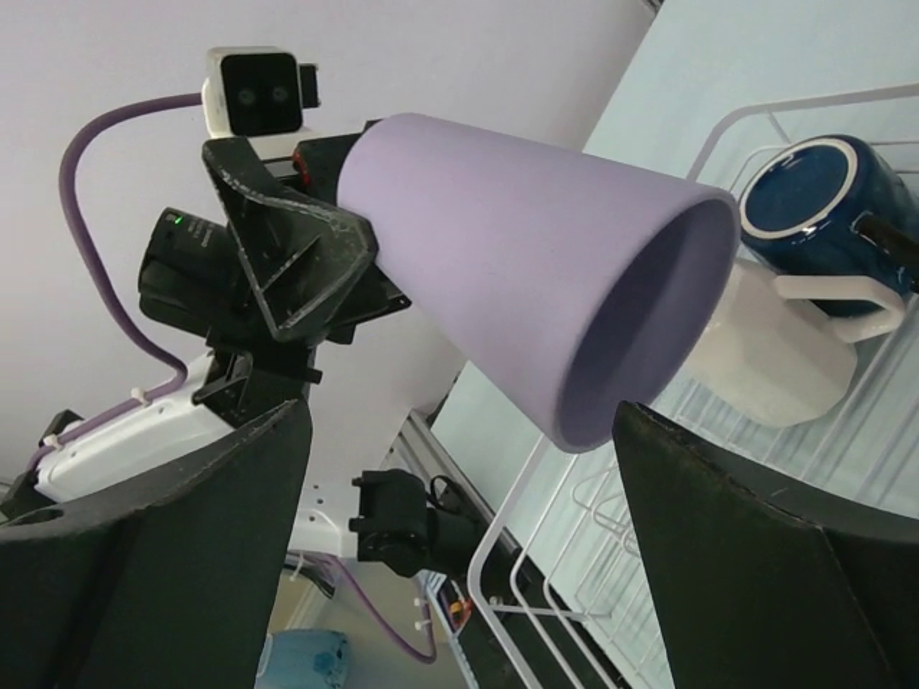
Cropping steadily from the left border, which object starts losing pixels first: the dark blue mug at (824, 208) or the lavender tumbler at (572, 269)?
the lavender tumbler

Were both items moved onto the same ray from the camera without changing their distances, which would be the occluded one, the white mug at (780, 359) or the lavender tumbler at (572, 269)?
the white mug

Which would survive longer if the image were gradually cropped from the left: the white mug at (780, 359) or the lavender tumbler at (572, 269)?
the white mug

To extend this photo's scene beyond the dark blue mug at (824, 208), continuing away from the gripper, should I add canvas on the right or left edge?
right

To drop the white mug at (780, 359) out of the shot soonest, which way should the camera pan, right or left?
left

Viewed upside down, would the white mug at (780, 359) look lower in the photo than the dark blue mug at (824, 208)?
no

